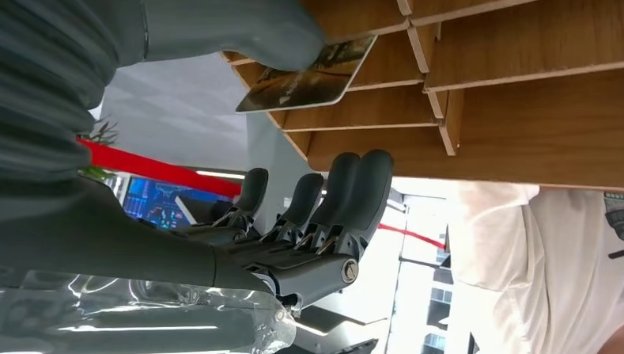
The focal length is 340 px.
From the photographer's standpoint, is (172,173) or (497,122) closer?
(497,122)

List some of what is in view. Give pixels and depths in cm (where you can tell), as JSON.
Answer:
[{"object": "box dividers", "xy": [493, 59], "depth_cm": 11.4}, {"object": "gold-printed card", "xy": [305, 74]}]

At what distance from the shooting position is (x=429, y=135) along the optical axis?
0.169 metres

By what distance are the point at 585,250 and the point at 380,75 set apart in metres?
0.404

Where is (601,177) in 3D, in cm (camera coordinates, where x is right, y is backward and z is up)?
(10.8, -12.4, 0.0)

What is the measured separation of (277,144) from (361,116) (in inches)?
27.37

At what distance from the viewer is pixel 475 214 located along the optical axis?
0.386 m

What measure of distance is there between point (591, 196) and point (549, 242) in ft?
0.278

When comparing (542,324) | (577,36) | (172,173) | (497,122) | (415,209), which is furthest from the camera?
(415,209)

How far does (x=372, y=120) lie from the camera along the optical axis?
15.8 cm

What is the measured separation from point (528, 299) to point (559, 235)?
0.084 meters

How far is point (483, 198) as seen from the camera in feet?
1.251

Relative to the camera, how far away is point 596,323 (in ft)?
1.237

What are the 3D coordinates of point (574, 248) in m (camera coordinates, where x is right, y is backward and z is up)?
(0.306, -0.384, -0.083)

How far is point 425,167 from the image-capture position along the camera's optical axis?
164 millimetres

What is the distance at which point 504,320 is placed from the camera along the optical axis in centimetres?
37.7

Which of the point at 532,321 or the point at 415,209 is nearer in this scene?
the point at 532,321

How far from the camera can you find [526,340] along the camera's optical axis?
370 millimetres
